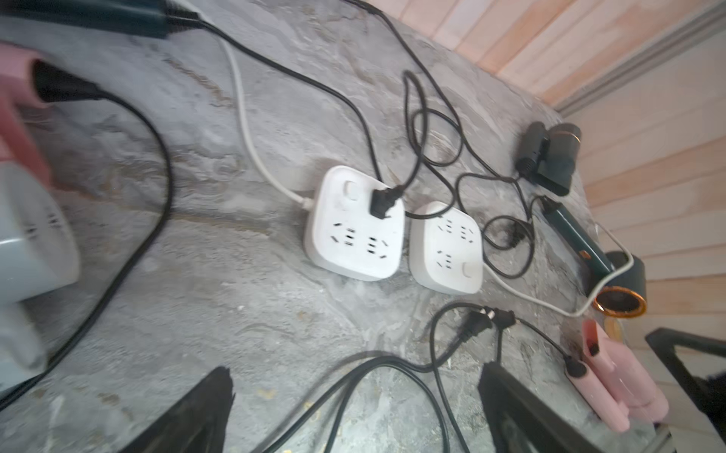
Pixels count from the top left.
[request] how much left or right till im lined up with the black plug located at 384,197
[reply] right by 0.026 meters
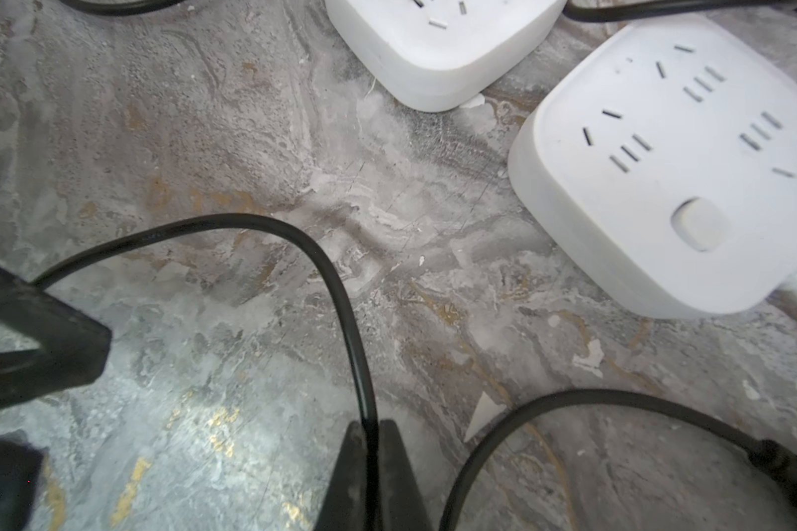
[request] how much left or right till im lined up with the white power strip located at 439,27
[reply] right by 0.025 meters
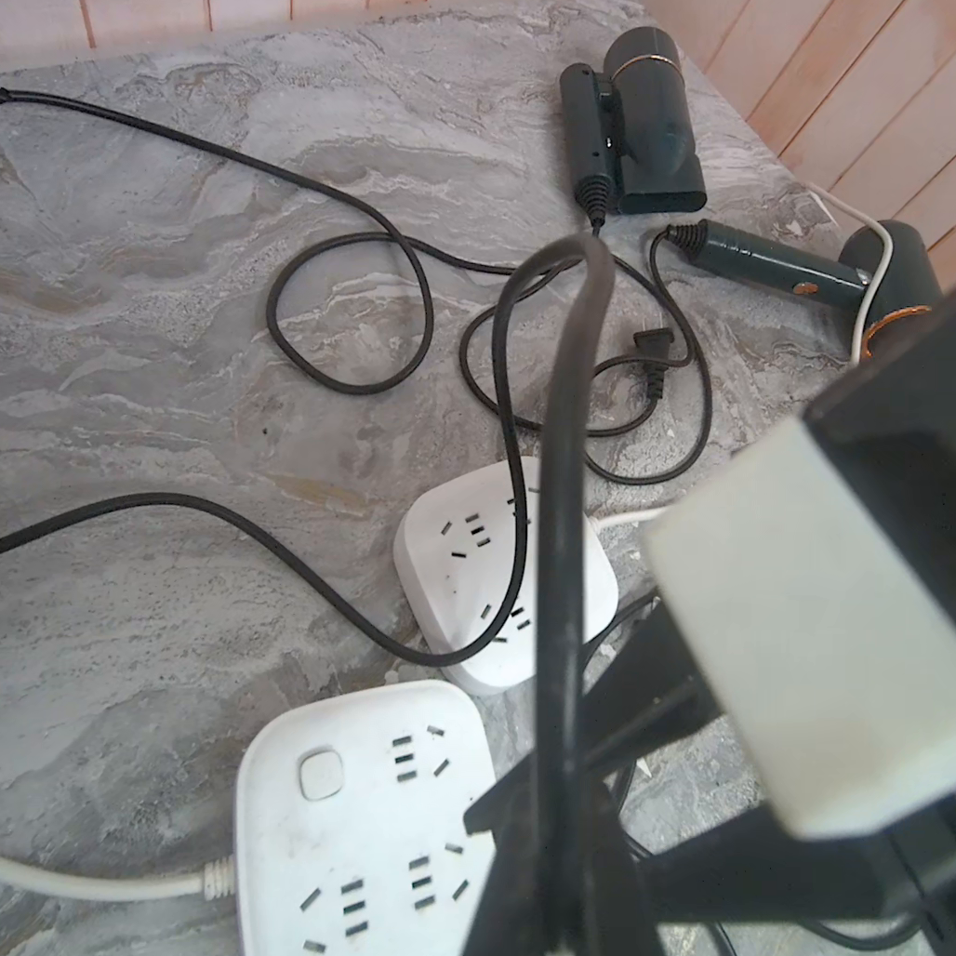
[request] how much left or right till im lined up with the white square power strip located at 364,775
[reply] left by 0.076 meters
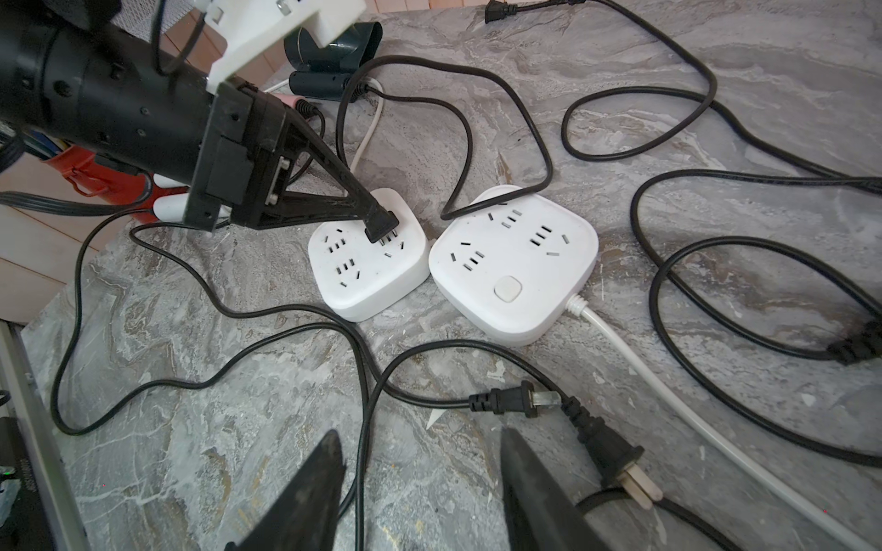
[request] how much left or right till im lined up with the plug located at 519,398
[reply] right by 0.055 meters
